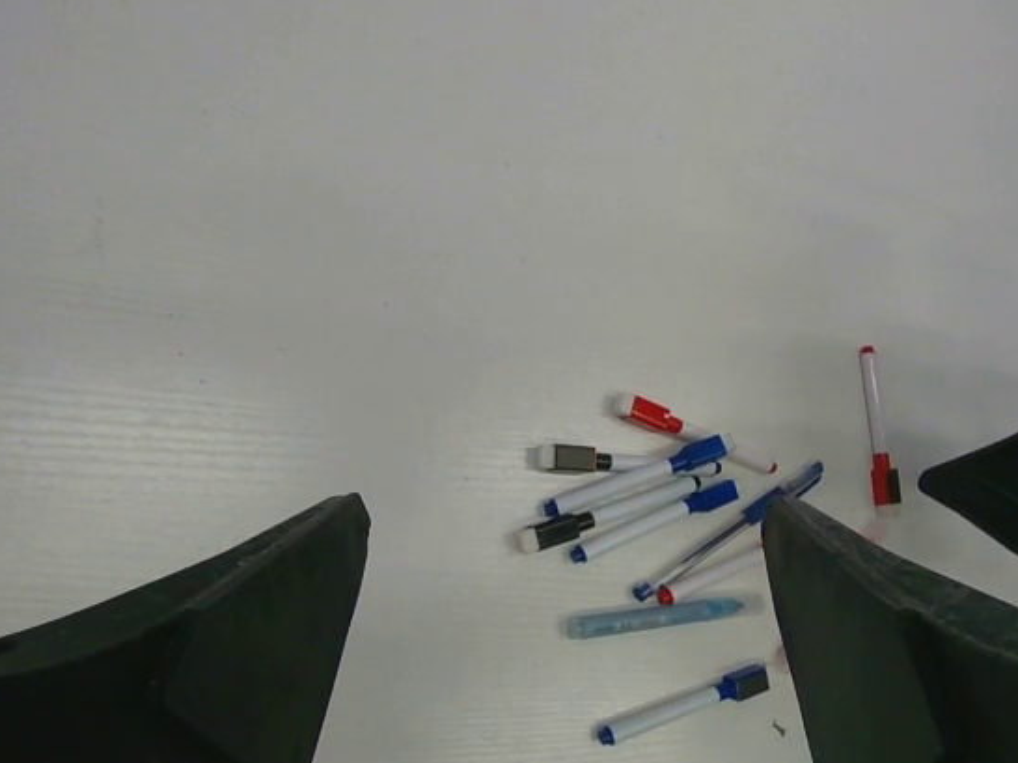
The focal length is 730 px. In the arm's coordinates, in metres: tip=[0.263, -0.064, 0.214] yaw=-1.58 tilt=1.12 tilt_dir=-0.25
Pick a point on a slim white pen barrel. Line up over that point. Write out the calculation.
Slim white pen barrel: at (627, 726)
Where the gripper would land: (385, 537)
Gap right in the image ≈ 0.124 m
Gap up in the image ≈ -0.095 m
Image right, in the arm's axes = (cos(yaw), sin(yaw)) = (cos(-1.58), sin(-1.58)) = (-0.009, -1.000)
Image up, in the arm's axes = (-sin(yaw), cos(yaw)) = (1.000, -0.009)
Move = gap right × image right + gap up × image up = 0.124 × (-0.009, -1.000) + (-0.095) × (1.000, -0.009) = (-0.096, -0.123) m
Goal = tip + move = (0.263, -0.064) + (-0.096, -0.123) = (0.167, -0.187) m
Length of the move = √((-0.096)² + (-0.123)²) = 0.156 m
Lined up before moving (within 0.02 m)? 0.156 ≥ 0.02, so no
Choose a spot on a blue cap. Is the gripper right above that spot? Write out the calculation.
Blue cap: at (709, 450)
Where the gripper would land: (385, 537)
Gap right in the image ≈ 0.165 m
Gap up in the image ≈ 0.047 m
Image right, in the arm's axes = (cos(yaw), sin(yaw)) = (cos(-1.58), sin(-1.58)) = (-0.009, -1.000)
Image up, in the arm's axes = (-sin(yaw), cos(yaw)) = (1.000, -0.009)
Move = gap right × image right + gap up × image up = 0.165 × (-0.009, -1.000) + 0.047 × (1.000, -0.009) = (0.046, -0.165) m
Goal = tip + move = (0.263, -0.064) + (0.046, -0.165) = (0.309, -0.229) m
Length of the move = √(0.046² + (-0.165)²) = 0.171 m
Lined up (within 0.02 m)? 0.171 ≥ 0.02, so no
